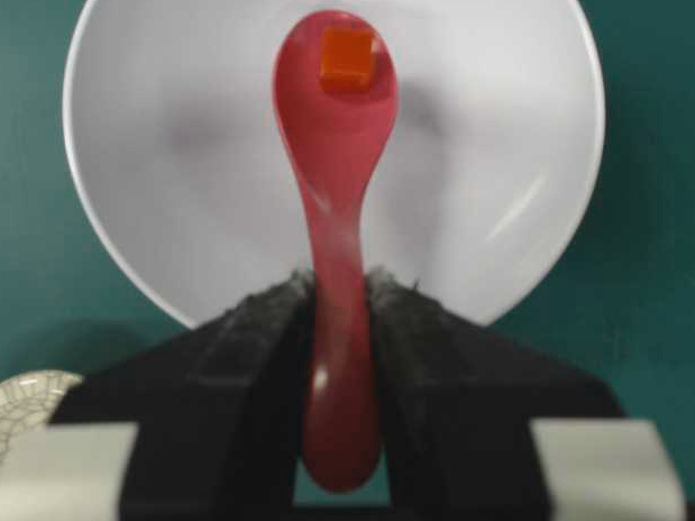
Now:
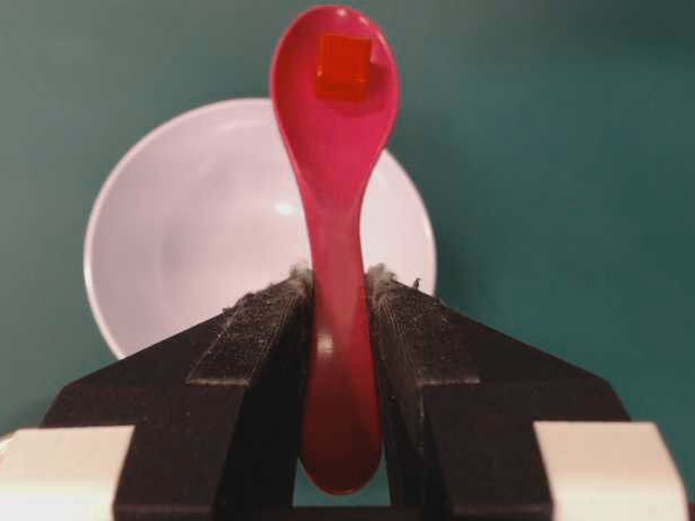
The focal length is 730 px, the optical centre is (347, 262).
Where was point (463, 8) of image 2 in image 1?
out of view
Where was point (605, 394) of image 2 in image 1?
on the gripper
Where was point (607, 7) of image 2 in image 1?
out of view
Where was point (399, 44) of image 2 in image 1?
out of view
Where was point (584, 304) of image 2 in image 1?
out of view
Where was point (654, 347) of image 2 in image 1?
out of view
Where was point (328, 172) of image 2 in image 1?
moved
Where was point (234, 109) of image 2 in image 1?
out of view
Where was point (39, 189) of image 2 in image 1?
[17, 33]
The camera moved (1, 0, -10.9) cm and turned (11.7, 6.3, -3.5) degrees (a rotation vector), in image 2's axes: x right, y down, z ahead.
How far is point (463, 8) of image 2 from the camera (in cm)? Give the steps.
Same point in image 1: out of view, so can't triangulate
Estimated depth ≈ 46.9 cm
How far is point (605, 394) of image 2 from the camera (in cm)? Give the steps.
Same point in image 1: it moves with the camera, so can't triangulate
Estimated depth ≈ 8.3 cm
